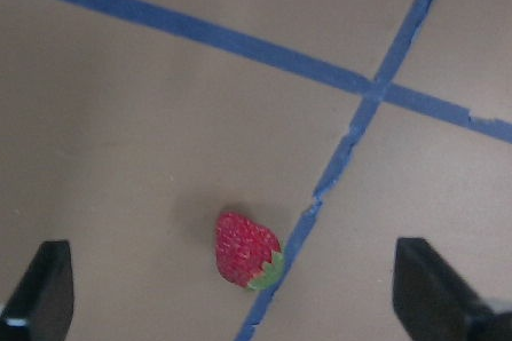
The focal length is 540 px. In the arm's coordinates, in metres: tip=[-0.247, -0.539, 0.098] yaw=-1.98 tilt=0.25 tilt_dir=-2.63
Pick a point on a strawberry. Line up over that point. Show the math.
Strawberry: pixel (250, 260)
Where the gripper would land: (181, 139)
Gap right in the image ~ 0.028 m
Gap up in the image ~ -0.053 m
Image right, in the arm's axes = (cos(yaw), sin(yaw)) = (cos(-1.98), sin(-1.98)) = (-0.398, -0.917)
Image up, in the arm's axes = (-sin(yaw), cos(yaw)) = (0.917, -0.398)
Move = gap right * image right + gap up * image up = 0.028 * (-0.398, -0.917) + (-0.053) * (0.917, -0.398) = (-0.060, -0.005) m
Goal = tip + move = (-0.247, -0.539) + (-0.060, -0.005) = (-0.307, -0.544) m
Length of the move = sqrt((-0.060)**2 + (-0.005)**2) = 0.060 m
Lined up already (within 0.02 m)? 0.060 >= 0.02, so no
